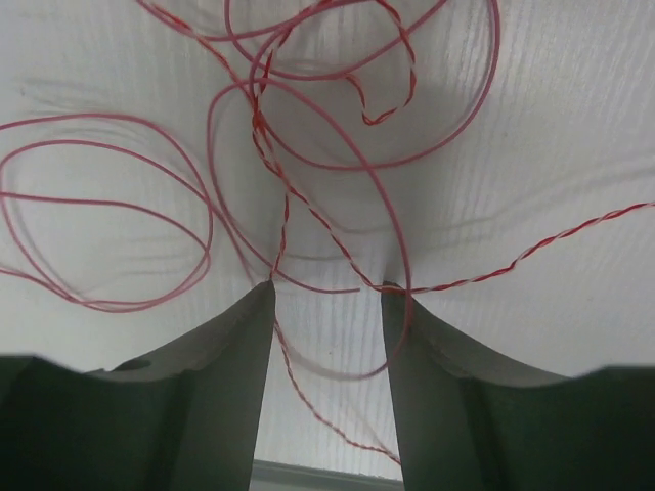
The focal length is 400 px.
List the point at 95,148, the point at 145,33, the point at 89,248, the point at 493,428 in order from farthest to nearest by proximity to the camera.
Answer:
the point at 89,248 > the point at 95,148 > the point at 145,33 > the point at 493,428

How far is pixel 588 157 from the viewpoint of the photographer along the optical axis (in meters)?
0.118

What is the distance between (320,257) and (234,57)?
7.1 cm

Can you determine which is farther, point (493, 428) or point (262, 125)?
point (262, 125)

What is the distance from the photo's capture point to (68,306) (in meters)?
0.177

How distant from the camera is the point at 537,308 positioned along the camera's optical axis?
148 millimetres

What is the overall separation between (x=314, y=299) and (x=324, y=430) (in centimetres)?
8.4

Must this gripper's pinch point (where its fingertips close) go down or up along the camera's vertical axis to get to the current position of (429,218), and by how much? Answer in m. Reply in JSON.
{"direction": "up", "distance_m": 0.028}

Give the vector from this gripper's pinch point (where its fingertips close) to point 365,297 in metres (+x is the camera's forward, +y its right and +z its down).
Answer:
(0.005, 0.016, 0.000)

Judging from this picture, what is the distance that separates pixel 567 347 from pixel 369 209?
97 millimetres

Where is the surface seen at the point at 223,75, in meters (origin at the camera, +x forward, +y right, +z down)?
(0.119, -0.031, -0.053)

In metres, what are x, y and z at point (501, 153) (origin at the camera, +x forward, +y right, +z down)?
(0.121, 0.053, -0.029)

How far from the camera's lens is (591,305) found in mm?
144

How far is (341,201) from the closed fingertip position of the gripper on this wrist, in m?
0.038

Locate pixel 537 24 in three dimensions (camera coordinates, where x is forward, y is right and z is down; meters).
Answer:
(0.103, 0.054, -0.059)

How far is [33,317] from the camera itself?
0.605 feet

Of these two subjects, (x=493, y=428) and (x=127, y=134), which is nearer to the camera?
(x=493, y=428)

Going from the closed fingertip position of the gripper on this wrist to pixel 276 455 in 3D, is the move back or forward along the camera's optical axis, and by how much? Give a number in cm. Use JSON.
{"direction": "forward", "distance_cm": 7.0}

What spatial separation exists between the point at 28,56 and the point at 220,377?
0.121m

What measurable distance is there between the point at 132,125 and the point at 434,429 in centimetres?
12.6

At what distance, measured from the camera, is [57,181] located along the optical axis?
145 mm

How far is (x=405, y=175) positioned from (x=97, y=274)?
0.131m

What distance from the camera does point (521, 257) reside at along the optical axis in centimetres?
13.8

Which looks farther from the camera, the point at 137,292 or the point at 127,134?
the point at 137,292

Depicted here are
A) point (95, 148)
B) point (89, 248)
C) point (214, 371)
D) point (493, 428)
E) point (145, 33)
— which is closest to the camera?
point (493, 428)

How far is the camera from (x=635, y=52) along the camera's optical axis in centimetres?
10.3

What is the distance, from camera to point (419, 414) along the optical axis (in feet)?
0.281
